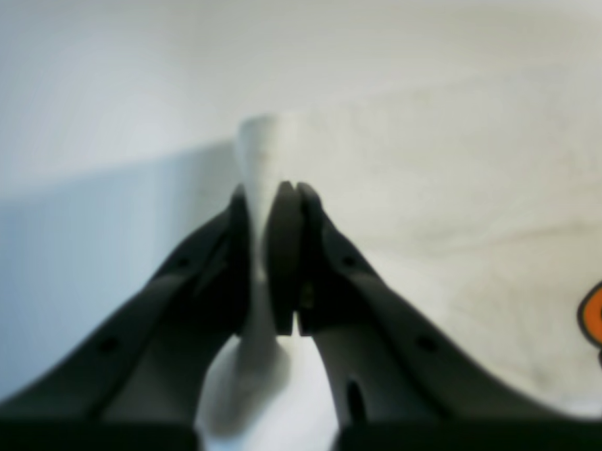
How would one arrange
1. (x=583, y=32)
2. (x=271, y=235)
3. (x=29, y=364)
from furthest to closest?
(x=583, y=32) → (x=29, y=364) → (x=271, y=235)

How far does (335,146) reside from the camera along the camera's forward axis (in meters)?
0.183

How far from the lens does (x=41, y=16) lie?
18.0cm

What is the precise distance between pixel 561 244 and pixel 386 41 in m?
0.144

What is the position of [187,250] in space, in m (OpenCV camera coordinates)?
(-0.029, 0.006, 0.089)

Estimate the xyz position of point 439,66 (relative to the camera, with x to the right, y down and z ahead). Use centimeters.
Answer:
(7.7, -8.9, 20.6)

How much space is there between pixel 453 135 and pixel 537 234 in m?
0.067

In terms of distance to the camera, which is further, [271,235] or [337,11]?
[337,11]

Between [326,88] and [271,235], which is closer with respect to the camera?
[271,235]

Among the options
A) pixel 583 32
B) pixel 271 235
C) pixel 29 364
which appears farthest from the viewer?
pixel 583 32

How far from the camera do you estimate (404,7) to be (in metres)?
0.208

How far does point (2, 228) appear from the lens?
167 mm

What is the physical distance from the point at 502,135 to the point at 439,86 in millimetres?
42

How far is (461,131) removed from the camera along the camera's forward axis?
0.638 feet

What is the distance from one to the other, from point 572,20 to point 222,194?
0.752ft

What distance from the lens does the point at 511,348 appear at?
0.192 meters

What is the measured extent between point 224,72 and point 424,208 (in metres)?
0.127

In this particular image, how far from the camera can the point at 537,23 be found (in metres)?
0.219

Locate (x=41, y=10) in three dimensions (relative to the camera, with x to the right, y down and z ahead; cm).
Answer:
(-14.0, -11.6, 18.0)

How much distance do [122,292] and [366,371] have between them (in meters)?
0.142

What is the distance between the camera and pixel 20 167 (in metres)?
0.171

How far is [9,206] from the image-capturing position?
16.9 cm
